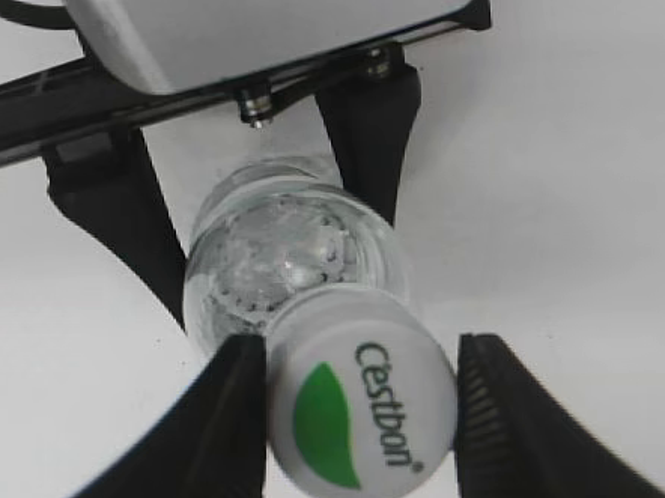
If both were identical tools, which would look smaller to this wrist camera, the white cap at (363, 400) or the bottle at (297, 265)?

The bottle.

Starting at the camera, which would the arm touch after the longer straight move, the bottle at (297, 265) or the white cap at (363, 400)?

The bottle.

